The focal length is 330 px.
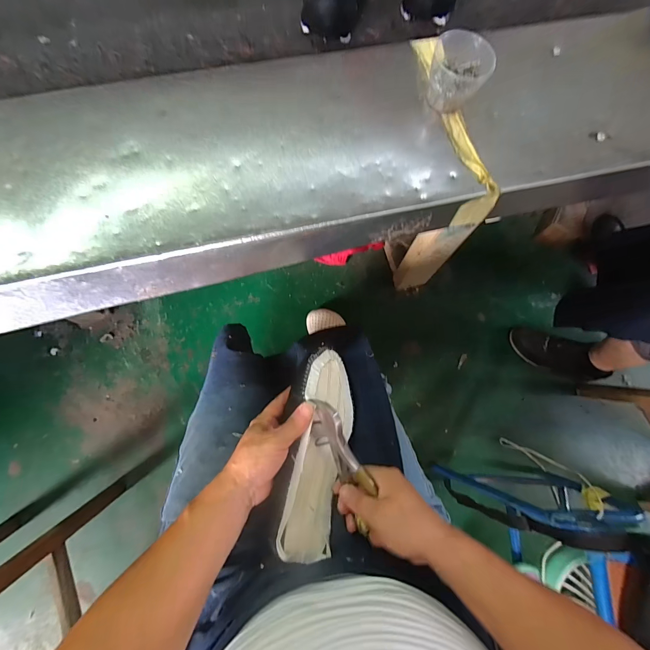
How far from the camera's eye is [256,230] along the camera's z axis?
338 millimetres

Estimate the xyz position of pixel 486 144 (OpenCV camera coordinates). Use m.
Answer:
(0.181, -0.201, 0.373)

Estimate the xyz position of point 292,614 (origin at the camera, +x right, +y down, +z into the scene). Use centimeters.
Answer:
(-3.1, 26.9, 31.1)

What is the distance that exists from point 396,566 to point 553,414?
906 millimetres

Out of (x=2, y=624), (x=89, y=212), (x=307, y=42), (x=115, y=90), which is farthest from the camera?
(x=2, y=624)

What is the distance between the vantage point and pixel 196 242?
33.2cm

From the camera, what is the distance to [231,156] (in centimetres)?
36.2

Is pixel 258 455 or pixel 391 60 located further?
pixel 391 60

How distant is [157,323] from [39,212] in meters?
0.73

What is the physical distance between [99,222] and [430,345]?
0.90m

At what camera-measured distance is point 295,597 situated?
332 millimetres

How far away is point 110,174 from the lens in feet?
1.14

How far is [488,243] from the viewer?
1097mm

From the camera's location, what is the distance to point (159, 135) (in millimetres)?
362

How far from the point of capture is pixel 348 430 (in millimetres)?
435

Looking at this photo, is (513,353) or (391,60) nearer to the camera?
(391,60)

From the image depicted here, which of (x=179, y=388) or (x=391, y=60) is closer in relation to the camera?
(x=391, y=60)

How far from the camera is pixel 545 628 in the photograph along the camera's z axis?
0.29 meters

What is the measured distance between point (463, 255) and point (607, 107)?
2.226 feet

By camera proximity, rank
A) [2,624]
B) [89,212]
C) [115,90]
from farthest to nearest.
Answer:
[2,624] → [115,90] → [89,212]

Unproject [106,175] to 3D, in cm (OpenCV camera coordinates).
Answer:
(-22.7, -15.5, 34.8)

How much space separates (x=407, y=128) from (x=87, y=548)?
1.14 m

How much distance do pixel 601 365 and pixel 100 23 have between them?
1.21 meters
